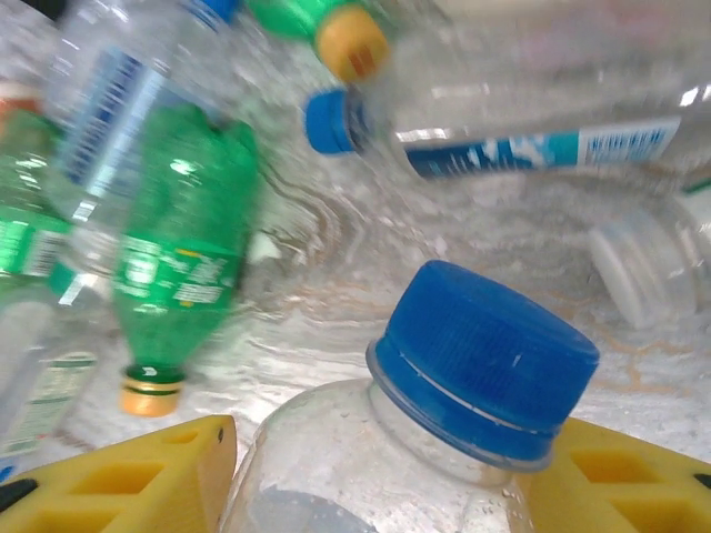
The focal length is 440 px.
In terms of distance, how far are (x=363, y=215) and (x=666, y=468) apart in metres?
0.179

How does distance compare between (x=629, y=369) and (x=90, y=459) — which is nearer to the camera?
(x=90, y=459)

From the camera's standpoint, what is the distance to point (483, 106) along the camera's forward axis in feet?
0.514

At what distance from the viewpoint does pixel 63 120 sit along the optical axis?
0.878ft

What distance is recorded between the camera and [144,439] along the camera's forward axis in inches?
3.02

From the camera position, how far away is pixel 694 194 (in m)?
0.139

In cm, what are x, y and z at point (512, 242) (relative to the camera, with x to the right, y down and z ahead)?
(7.1, -1.1, 19.6)

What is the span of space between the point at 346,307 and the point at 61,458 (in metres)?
0.245

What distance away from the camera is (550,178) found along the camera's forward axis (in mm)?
193

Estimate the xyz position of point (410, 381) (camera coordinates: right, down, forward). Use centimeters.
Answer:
(0.8, 1.7, 6.6)

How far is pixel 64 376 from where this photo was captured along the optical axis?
273 millimetres

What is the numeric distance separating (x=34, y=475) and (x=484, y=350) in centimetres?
7.0

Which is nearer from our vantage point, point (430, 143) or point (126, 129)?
point (430, 143)

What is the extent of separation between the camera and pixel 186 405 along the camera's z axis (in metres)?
0.263

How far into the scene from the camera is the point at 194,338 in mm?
228

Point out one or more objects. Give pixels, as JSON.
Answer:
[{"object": "clear bottle", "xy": [483, 355]}]

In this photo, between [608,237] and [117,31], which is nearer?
[608,237]

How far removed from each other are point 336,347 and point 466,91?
0.136 m
